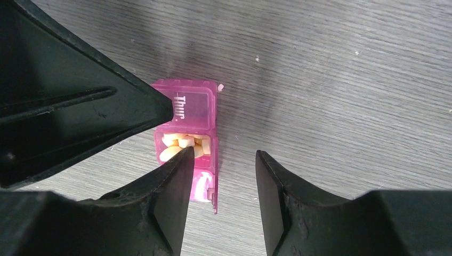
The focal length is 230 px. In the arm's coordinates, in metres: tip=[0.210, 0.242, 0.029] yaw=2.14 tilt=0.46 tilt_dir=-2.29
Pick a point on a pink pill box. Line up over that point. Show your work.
Pink pill box: at (192, 93)
Going straight down, the gripper lands at: (226, 141)
Error right in the image ≈ -0.017 m
Error up in the image ≈ 0.042 m
Image right, in the arm's axes = (cos(yaw), sin(yaw)) = (cos(2.14), sin(2.14)) = (-0.539, 0.842)
Image up, in the arm's axes = (-sin(yaw), cos(yaw)) = (-0.842, -0.539)
Move = error right × image right + error up × image up = -0.017 × (-0.539, 0.842) + 0.042 × (-0.842, -0.539) = (-0.026, -0.037) m
Goal = tip + move = (0.210, 0.242) + (-0.026, -0.037) = (0.184, 0.205) m
Distance to move = √((-0.026)² + (-0.037)²) = 0.045 m
Lined up before the move (within 0.02 m)? 0.045 ≥ 0.02, so no
